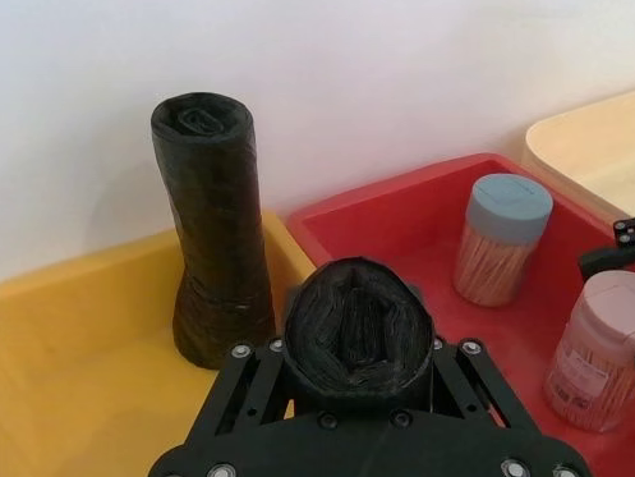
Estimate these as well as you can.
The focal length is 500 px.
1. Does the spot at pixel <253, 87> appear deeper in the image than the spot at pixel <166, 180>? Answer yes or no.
yes
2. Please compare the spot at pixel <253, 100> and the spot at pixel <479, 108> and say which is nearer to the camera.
the spot at pixel <253, 100>
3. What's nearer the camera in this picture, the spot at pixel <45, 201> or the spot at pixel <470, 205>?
the spot at pixel <45, 201>
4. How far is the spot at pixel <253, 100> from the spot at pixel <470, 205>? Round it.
~15 centimetres
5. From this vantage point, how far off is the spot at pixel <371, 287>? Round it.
~15 centimetres
